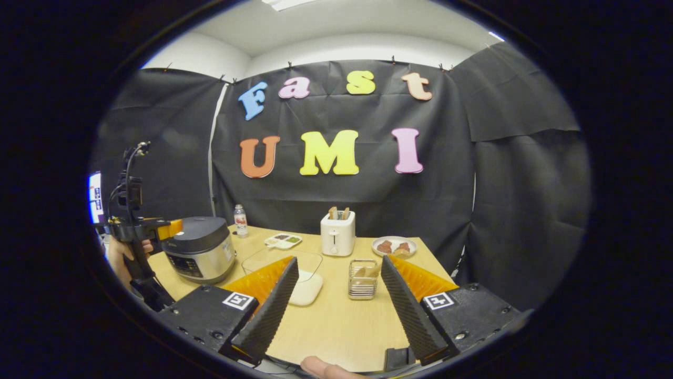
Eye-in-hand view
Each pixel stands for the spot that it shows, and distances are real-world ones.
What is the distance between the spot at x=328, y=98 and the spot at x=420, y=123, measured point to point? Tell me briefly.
Around 62.1 centimeters.
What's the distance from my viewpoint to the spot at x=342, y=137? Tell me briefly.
Looks like 96.7 centimeters.
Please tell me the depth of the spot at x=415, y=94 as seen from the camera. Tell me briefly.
86.7 centimeters, roughly.
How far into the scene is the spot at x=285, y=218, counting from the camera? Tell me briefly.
Depth: 99.3 centimeters.
